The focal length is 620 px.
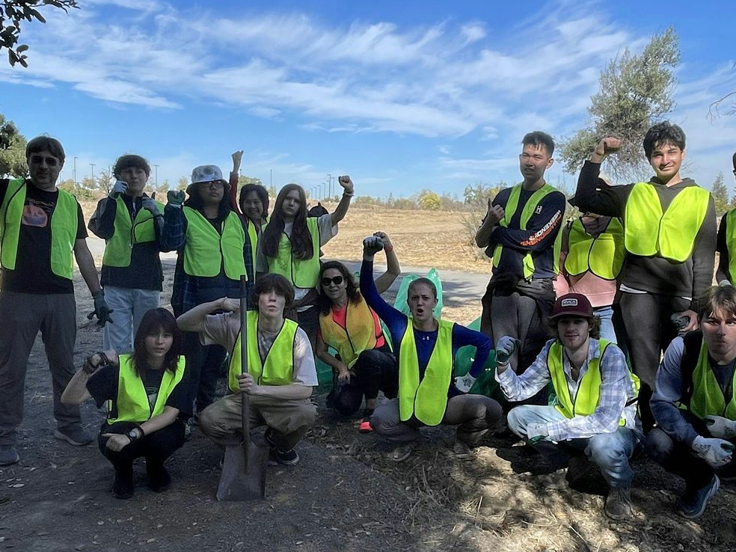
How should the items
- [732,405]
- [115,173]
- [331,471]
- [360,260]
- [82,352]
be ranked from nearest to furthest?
1. [732,405]
2. [331,471]
3. [115,173]
4. [82,352]
5. [360,260]

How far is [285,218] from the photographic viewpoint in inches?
177

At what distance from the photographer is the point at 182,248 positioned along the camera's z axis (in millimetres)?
4233

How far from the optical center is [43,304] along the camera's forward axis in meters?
3.78

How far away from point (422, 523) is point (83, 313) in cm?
682

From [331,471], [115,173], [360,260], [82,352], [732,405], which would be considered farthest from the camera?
[360,260]

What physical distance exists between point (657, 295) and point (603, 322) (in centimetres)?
37

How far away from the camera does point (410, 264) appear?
15.3 m

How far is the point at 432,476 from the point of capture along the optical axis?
12.0 feet

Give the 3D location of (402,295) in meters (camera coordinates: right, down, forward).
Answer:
(0.30, 0.17, 5.39)

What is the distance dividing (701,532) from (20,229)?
4.05 meters

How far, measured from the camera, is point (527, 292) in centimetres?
386

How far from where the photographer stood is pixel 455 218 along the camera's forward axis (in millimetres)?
30027

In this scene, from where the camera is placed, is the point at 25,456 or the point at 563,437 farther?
the point at 25,456

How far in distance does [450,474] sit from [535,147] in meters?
2.05

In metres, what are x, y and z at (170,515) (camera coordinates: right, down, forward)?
(-0.98, 1.20, 3.15)

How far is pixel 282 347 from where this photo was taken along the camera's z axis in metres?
3.55

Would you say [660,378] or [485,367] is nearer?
[660,378]

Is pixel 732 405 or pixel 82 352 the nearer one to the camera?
pixel 732 405

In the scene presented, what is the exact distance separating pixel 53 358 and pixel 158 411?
100 cm

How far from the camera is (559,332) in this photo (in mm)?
3340

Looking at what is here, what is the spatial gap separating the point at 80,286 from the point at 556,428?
9.57m

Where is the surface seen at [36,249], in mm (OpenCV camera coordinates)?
(-1947, -156, 3756)
